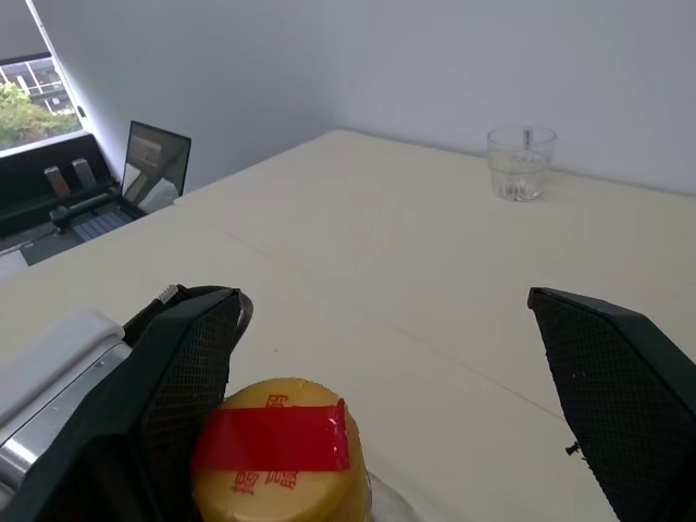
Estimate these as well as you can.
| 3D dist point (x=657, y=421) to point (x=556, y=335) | 3.0 centimeters. |
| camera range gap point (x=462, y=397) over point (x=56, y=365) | 19.4 centimeters. |
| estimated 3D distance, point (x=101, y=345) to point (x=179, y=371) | 7.2 centimeters. |
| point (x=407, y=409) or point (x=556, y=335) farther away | Point (x=407, y=409). |
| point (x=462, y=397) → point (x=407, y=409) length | 4.2 centimeters. |
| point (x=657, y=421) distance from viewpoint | 6.4 centimeters. |
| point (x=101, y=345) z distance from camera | 12.7 centimeters. |
